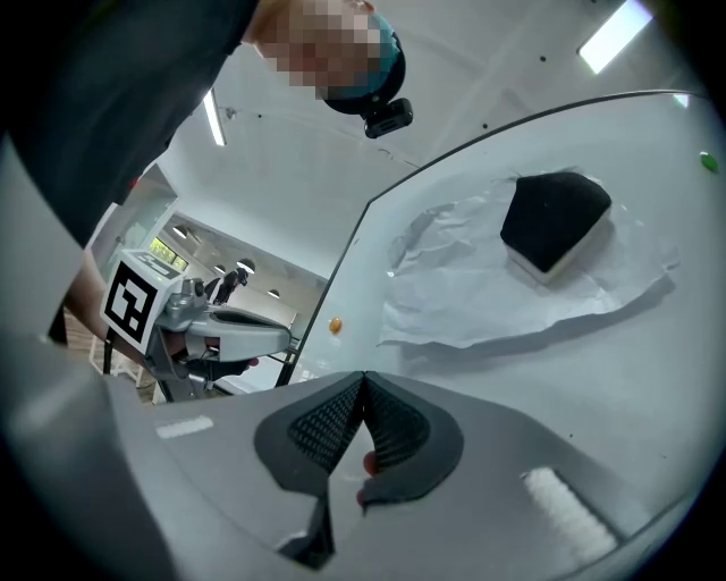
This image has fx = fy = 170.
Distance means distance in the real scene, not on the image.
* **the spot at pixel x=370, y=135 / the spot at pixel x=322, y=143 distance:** 2.569 m.
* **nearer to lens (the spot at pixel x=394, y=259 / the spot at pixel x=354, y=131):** The spot at pixel x=394, y=259.
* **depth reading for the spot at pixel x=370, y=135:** 0.266 m.
